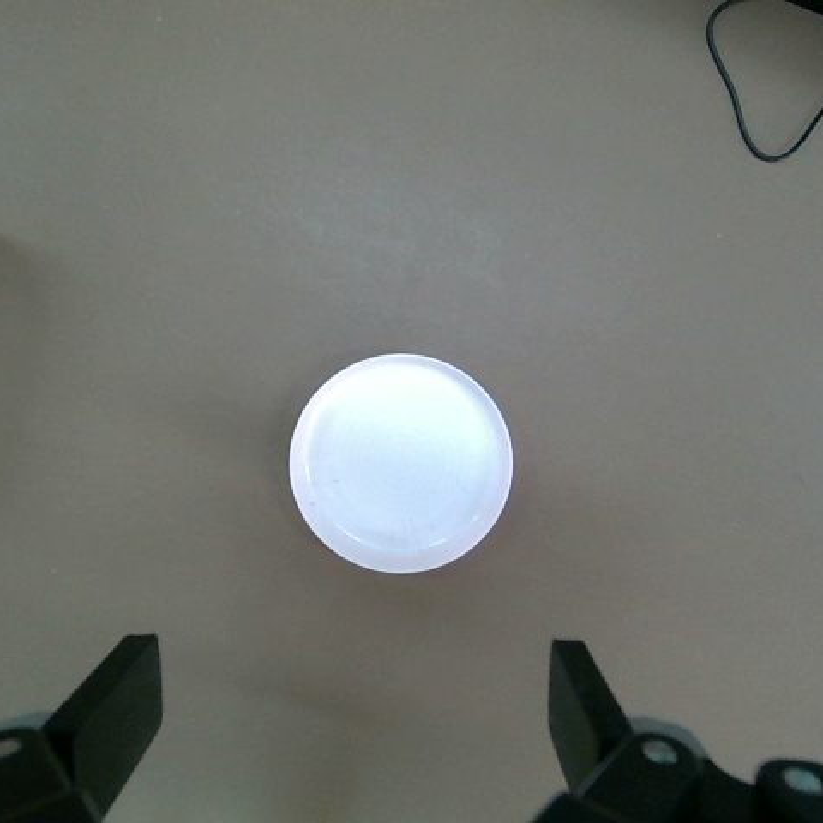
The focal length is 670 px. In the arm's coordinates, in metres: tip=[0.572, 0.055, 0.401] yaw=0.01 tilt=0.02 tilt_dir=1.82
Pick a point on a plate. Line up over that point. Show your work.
Plate: at (398, 444)
Spot straight below the gripper: (390, 439)
Offset right in the image: about 0.007 m
Offset up in the image: about -0.005 m
Image right, in the arm's axes = (cos(yaw), sin(yaw)) = (cos(0.01), sin(0.01)) = (1.000, 0.010)
Image up, in the arm's axes = (-sin(yaw), cos(yaw)) = (-0.010, 1.000)
Move = offset right * image right + offset up * image up = 0.007 * (1.000, 0.010) + (-0.005) * (-0.010, 1.000) = (0.007, -0.005) m
Target = tip + move = (0.572, 0.055) + (0.007, -0.005) = (0.579, 0.050) m
Length of the move = sqrt(0.007^2 + (-0.005)^2) = 0.009 m
Lined up before moving (within 0.02 m)? 0.009 < 0.02, so yes
